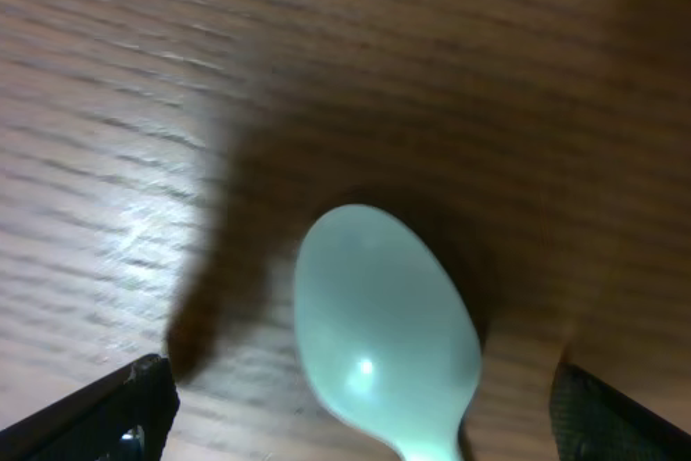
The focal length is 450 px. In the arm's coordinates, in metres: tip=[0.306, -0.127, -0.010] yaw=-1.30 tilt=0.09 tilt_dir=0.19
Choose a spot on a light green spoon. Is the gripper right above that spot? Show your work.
Light green spoon: pixel (386, 338)
Spot straight below the gripper: (355, 398)
Offset right in the image ~ 0.006 m
Offset up in the image ~ 0.017 m
Image right, in the arm's axes = (cos(yaw), sin(yaw)) = (cos(-1.30), sin(-1.30)) = (0.267, -0.964)
Image up, in the arm's axes = (-sin(yaw), cos(yaw)) = (0.964, 0.267)
Move = offset right * image right + offset up * image up = 0.006 * (0.267, -0.964) + 0.017 * (0.964, 0.267) = (0.018, -0.001) m
Goal = tip + move = (0.306, -0.127) + (0.018, -0.001) = (0.324, -0.128) m
Distance to move = sqrt(0.018**2 + (-0.001)**2) = 0.018 m
Lined up (within 0.02 m)? 0.018 < 0.02, so yes
